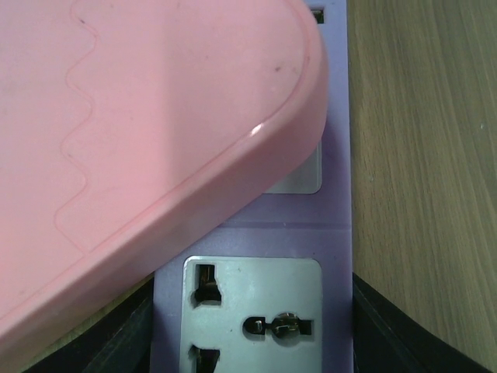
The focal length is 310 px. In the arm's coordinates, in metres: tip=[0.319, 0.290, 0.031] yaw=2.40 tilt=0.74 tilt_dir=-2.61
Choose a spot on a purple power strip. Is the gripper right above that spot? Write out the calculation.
Purple power strip: at (256, 234)
Going straight down, the gripper lands at: (251, 292)
Gap right in the image ≈ -0.004 m
Gap up in the image ≈ 0.016 m
Image right, in the arm's axes = (cos(yaw), sin(yaw)) = (cos(2.40), sin(2.40)) = (-0.737, 0.675)
Image up, in the arm's axes = (-sin(yaw), cos(yaw)) = (-0.675, -0.737)
Move = gap right * image right + gap up * image up = -0.004 * (-0.737, 0.675) + 0.016 * (-0.675, -0.737) = (-0.008, -0.014) m
Target = tip + move = (0.319, 0.290) + (-0.008, -0.014) = (0.311, 0.276) m
Distance to move = sqrt((-0.008)^2 + (-0.014)^2) = 0.016 m
Lined up (within 0.02 m)? 0.016 < 0.02, so yes
